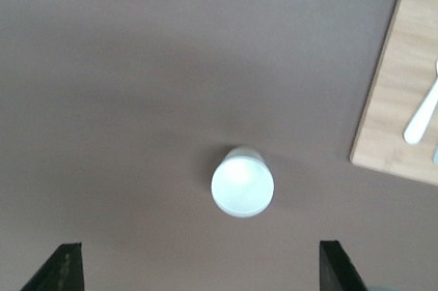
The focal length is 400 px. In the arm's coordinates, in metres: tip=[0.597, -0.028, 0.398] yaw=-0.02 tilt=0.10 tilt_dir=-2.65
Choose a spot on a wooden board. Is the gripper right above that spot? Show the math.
Wooden board: at (391, 101)
Where the gripper would land: (241, 98)
Error right in the picture ≈ 0.201 m
Error up in the picture ≈ -0.002 m
Picture right, in the arm's axes = (cos(yaw), sin(yaw)) = (cos(-0.02), sin(-0.02)) = (1.000, -0.020)
Picture up, in the arm's axes = (-sin(yaw), cos(yaw)) = (0.020, 1.000)
Move = error right × picture right + error up × picture up = 0.201 × (1.000, -0.020) + (-0.002) × (0.020, 1.000) = (0.201, -0.006) m
Goal = tip + move = (0.597, -0.028) + (0.201, -0.006) = (0.798, -0.034) m
Distance to move = √(0.201² + (-0.006)²) = 0.201 m
Lined up (within 0.02 m)? 0.201 ≥ 0.02, so no
